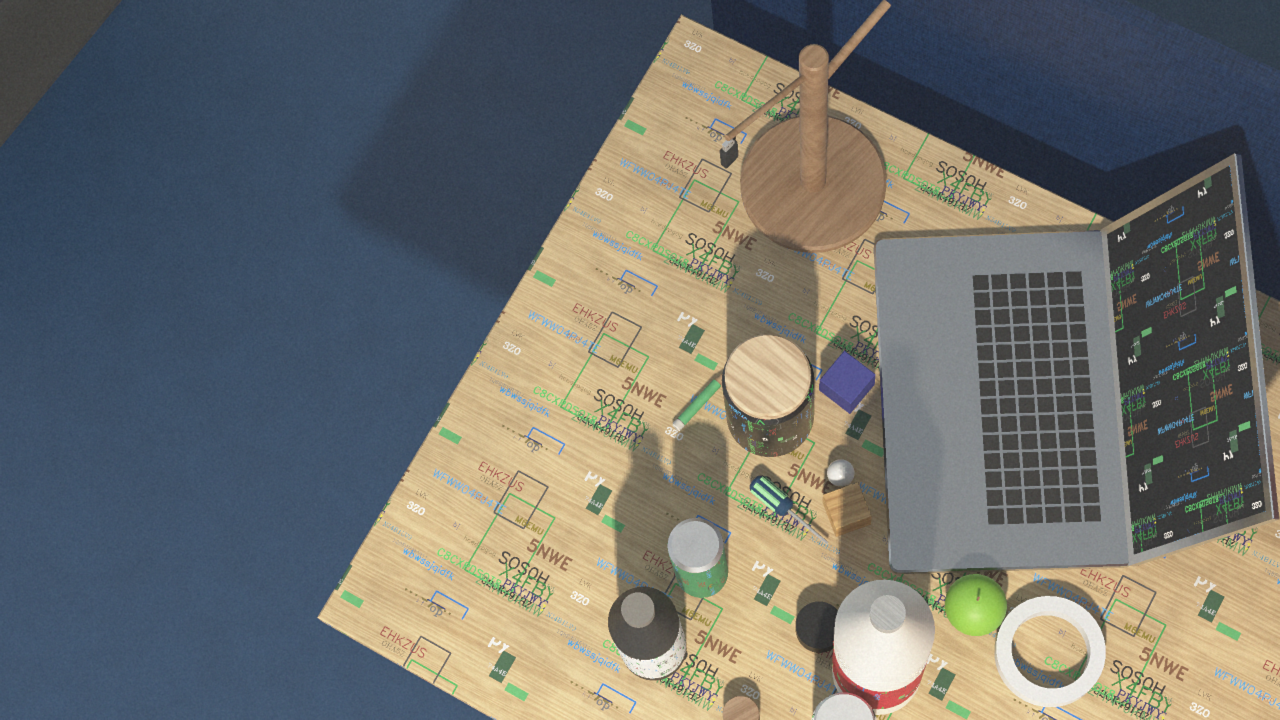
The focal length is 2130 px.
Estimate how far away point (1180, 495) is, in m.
2.04
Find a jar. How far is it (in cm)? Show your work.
Location: (769, 395)
Edge pixels: (723, 395), (813, 395)
Size in the image = 813 - 723 = 90 px
Physical size ≈ 8.6 cm
Depth = focal length * physical size / size in the image = 2130 * 8.6 / 90 = 203.5 cm
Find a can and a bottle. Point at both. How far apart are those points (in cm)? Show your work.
Can: at (698, 557), depth ≈ 201.1 cm
Bottle: at (882, 644), depth ≈ 183.3 cm
Offset in the image plane ≈ 16.4 cm
Depth offset = 201.1 - 183.3 = 17.8 cm
Distance = sqrt(offset in the image plane^2 + depth offset^2) = sqrt(16.4^2 + 17.8^2) = 24.2 cm
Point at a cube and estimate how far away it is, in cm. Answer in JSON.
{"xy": [847, 509], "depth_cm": 211.2}
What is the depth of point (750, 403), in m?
2.04
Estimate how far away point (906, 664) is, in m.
1.86
